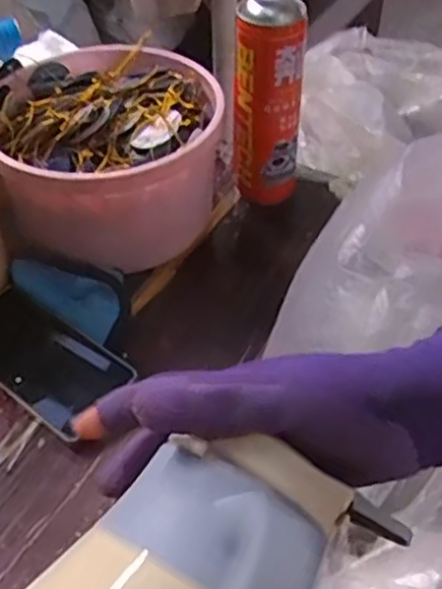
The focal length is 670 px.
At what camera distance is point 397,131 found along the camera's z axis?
1243 millimetres

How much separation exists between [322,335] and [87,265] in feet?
0.76

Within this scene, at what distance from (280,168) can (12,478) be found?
394 millimetres

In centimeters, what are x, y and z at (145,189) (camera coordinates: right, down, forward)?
(-6.3, -8.8, 55.5)

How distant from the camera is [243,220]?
0.71m

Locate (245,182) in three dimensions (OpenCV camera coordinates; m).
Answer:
(0.026, -0.120, 0.712)

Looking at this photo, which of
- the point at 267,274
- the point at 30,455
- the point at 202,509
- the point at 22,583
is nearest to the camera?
the point at 202,509

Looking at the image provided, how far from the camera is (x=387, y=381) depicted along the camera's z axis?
0.917 ft

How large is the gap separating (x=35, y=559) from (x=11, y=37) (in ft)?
2.37

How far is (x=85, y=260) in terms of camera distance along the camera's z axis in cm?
63.6

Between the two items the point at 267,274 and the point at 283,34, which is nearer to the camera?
the point at 283,34

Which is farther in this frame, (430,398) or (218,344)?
(218,344)

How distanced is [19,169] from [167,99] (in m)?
0.15

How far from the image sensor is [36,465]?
0.52m

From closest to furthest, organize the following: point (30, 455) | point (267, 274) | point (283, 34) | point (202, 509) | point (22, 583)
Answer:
point (202, 509) < point (22, 583) < point (30, 455) < point (283, 34) < point (267, 274)

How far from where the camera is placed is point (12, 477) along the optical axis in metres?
0.51

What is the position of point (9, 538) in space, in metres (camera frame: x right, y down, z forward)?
(-0.148, 0.171, 0.479)

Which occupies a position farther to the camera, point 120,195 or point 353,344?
point 120,195

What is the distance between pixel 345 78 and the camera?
135.9 cm

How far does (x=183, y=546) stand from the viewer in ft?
0.84

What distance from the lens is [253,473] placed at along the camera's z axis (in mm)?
276

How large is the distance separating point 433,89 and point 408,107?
0.06 metres

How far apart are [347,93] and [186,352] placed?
81.0cm
